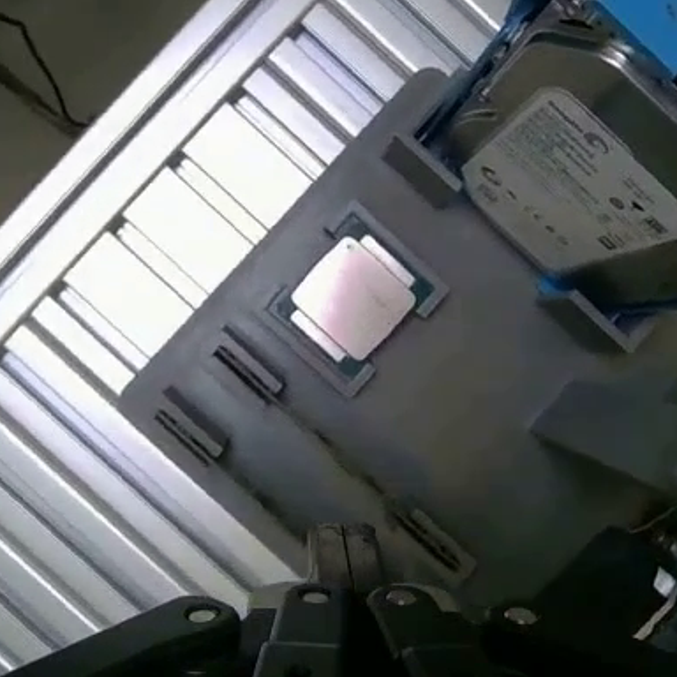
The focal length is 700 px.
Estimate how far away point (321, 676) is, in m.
0.084
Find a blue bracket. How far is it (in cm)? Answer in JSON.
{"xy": [658, 7], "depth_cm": 15.3}
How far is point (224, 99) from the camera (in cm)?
31.7
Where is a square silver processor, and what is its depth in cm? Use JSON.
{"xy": [346, 295], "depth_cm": 29.3}
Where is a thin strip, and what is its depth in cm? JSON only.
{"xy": [335, 457], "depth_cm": 30.7}
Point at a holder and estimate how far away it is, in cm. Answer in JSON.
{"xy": [487, 360], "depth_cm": 30.7}
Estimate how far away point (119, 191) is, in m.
0.314
